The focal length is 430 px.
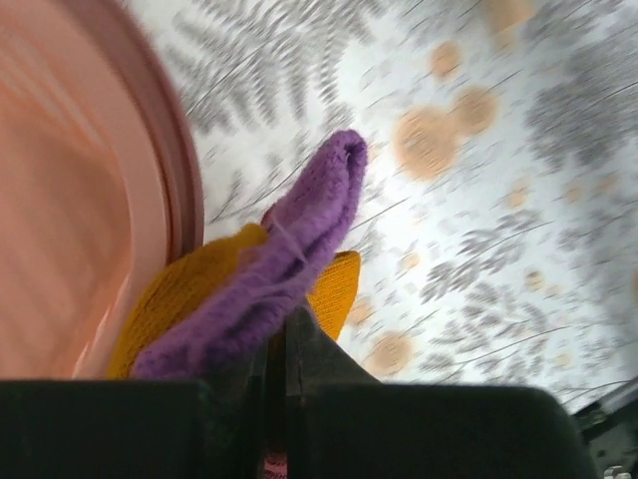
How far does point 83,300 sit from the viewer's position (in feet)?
0.768

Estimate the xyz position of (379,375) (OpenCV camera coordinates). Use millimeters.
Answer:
(40, 92, 293)

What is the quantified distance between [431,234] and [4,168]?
25.8 centimetres

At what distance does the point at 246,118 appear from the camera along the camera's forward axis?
10.02 inches

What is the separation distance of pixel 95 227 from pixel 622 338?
15.22 inches

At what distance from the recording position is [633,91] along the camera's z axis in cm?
32.9

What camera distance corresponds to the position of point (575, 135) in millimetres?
319

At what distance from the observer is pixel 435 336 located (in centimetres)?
30.1

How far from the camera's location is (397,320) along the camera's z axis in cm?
29.2

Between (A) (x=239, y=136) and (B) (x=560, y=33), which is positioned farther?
(B) (x=560, y=33)

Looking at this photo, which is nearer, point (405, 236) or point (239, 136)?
point (239, 136)

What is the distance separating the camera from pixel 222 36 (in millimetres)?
247

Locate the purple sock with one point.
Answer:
(291, 249)

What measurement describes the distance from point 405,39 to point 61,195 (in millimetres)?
228

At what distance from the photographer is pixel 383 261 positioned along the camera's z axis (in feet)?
0.939

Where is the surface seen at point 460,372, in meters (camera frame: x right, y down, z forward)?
(0.099, 0.094, 0.309)

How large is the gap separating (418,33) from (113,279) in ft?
0.794

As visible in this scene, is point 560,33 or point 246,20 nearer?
point 246,20
